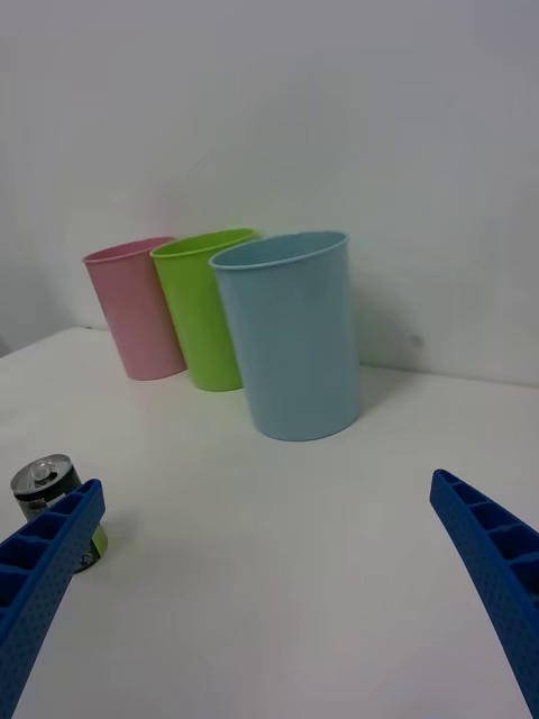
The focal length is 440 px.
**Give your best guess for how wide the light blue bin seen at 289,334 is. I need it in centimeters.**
14.6

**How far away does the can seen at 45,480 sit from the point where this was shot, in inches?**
15.1

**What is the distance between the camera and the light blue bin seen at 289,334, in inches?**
18.7

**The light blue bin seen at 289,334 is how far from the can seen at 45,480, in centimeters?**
27.2

